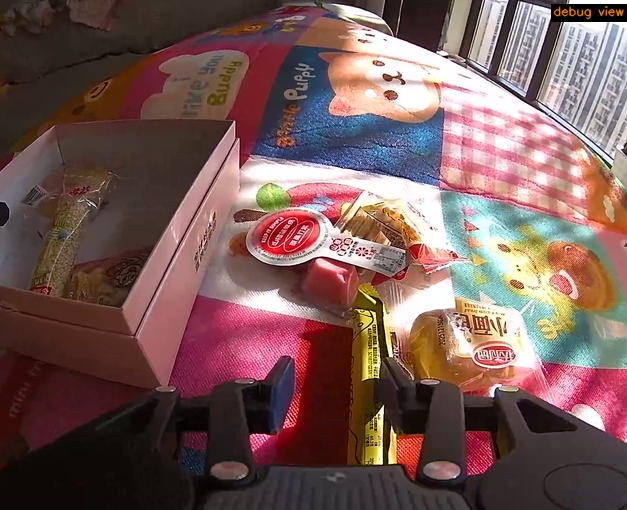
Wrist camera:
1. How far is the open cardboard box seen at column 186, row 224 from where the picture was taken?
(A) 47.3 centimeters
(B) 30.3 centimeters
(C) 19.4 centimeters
C
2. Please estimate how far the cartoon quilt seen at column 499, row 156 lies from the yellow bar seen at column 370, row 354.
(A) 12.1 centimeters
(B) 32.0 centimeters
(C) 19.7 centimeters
B
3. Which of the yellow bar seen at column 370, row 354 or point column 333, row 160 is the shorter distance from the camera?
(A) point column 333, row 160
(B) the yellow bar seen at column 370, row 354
B
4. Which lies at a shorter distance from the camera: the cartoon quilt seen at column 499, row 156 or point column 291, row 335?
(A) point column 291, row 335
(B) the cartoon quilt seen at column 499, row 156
A
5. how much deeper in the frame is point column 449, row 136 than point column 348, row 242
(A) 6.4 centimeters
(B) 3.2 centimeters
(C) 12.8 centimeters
C
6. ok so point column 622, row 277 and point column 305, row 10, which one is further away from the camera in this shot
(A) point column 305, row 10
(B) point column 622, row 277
A
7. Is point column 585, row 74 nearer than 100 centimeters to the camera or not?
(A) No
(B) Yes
A
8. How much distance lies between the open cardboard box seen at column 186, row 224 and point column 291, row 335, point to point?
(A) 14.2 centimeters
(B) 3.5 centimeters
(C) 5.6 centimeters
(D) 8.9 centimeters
D
